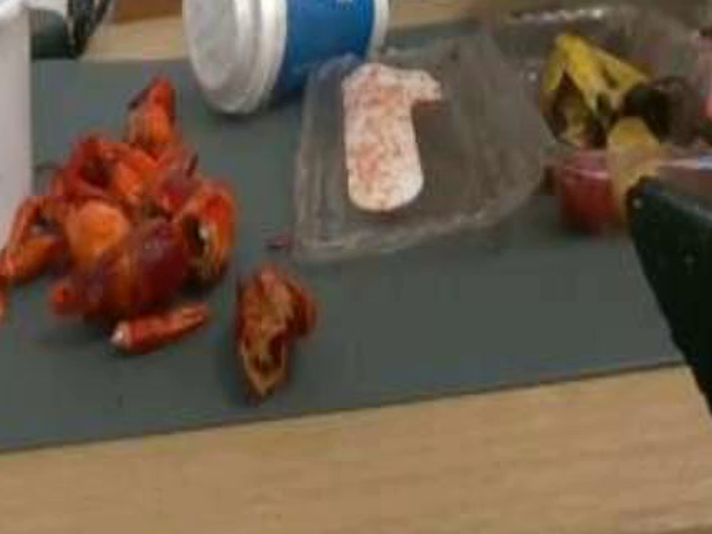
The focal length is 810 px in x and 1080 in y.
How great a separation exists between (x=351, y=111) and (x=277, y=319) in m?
0.18

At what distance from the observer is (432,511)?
23.6 centimetres

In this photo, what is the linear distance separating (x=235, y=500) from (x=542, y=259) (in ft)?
0.51

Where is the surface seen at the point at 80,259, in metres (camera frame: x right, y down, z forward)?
(-0.117, -0.002, 0.332)

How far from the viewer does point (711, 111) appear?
388mm

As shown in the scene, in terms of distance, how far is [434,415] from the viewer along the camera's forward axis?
0.879 feet

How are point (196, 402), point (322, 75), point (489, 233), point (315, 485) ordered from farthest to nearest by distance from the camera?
point (322, 75) > point (489, 233) > point (196, 402) > point (315, 485)

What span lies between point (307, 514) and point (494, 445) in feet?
0.19

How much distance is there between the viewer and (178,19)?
0.75m

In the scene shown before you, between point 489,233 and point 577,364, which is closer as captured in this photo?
point 577,364

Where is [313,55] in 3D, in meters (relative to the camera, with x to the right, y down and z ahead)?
(-0.027, -0.097, 0.498)

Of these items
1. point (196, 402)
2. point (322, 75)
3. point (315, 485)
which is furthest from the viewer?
point (322, 75)

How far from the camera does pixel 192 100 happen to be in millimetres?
533

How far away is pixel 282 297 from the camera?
0.904 ft

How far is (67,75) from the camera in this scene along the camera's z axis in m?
0.58

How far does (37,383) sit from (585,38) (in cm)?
35.6

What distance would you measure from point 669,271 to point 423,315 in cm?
19.4

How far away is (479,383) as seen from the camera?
27.9 cm

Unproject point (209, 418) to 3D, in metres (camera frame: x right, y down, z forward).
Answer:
(-0.049, 0.038, 0.270)

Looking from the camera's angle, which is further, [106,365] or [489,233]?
[489,233]

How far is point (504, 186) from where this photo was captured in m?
0.36

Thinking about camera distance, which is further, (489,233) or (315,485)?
(489,233)

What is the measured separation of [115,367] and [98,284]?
2.5 cm
